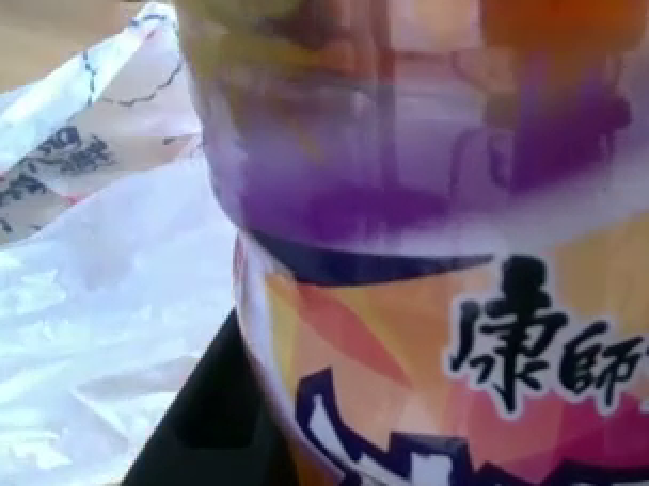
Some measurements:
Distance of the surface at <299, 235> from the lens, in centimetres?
6.4 centimetres
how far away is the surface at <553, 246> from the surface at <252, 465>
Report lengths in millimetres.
44 millimetres
